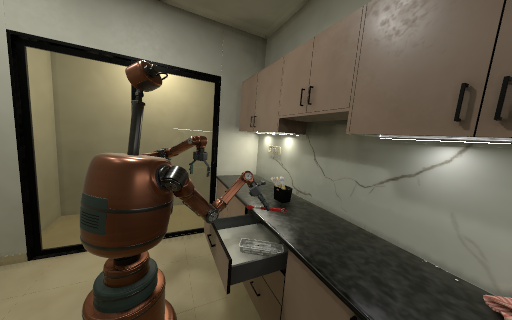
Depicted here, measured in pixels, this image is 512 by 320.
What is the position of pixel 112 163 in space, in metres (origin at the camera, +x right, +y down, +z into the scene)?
(-0.644, 0.016, 0.810)

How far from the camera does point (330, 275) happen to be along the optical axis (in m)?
0.78

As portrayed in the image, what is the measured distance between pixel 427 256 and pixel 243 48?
104.37 inches

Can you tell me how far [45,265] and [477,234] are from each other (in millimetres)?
3200

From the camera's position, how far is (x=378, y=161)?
115.2 centimetres

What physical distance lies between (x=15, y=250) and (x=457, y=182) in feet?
11.24

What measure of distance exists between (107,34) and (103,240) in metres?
2.02

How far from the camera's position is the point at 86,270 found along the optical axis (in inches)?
67.31

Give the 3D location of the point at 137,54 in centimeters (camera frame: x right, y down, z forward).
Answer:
(-124.7, -111.0, 190.0)

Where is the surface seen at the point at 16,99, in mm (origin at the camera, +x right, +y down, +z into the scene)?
(-2099, -530, 1582)

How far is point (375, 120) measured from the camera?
0.86 m

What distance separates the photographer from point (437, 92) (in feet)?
2.18

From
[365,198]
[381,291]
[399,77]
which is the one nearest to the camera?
[381,291]

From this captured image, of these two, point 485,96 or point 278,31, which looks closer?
point 485,96

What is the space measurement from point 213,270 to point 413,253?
166.0 centimetres

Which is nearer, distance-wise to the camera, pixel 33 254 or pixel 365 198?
pixel 365 198

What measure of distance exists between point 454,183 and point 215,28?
259.5cm

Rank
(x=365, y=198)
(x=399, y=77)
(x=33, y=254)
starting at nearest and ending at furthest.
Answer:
(x=399, y=77)
(x=365, y=198)
(x=33, y=254)

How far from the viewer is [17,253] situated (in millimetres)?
1727

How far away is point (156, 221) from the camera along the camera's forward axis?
2.999 feet

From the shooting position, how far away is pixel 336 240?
106.2 cm

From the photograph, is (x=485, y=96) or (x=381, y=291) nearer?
(x=485, y=96)

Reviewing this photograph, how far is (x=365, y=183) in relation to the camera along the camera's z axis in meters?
1.23
